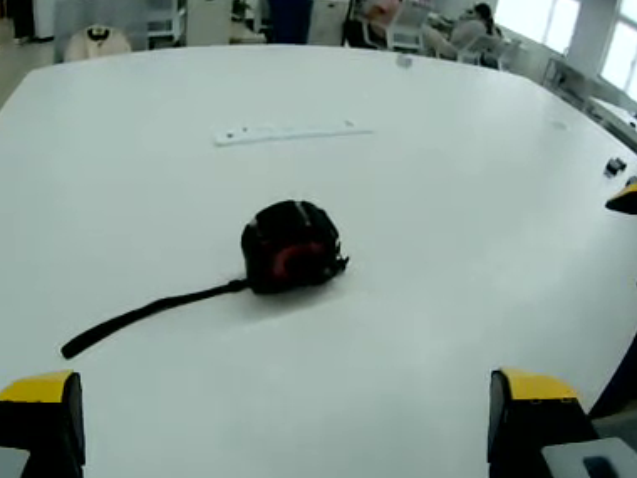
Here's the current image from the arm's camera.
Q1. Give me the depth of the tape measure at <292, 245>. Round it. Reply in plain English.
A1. As far as I can tell, the tape measure at <292, 245> is 12 inches from the camera.

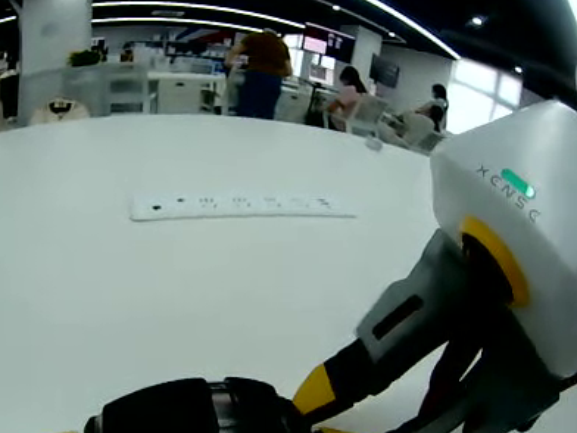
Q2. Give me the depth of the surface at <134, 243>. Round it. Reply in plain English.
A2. As far as I can tell, the surface at <134, 243> is 10 inches from the camera.

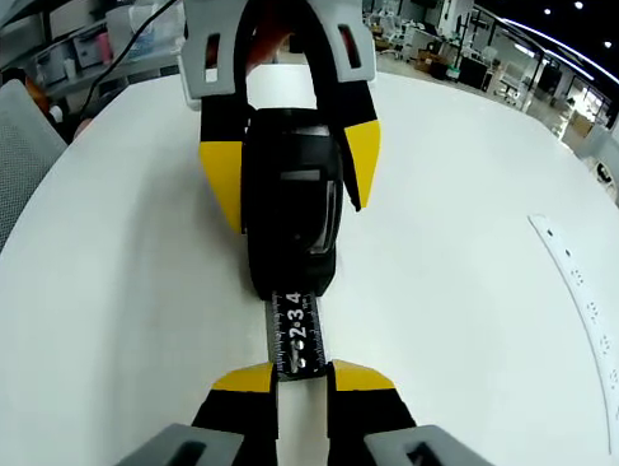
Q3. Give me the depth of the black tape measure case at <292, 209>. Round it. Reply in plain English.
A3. As far as I can tell, the black tape measure case at <292, 209> is 4 inches from the camera.

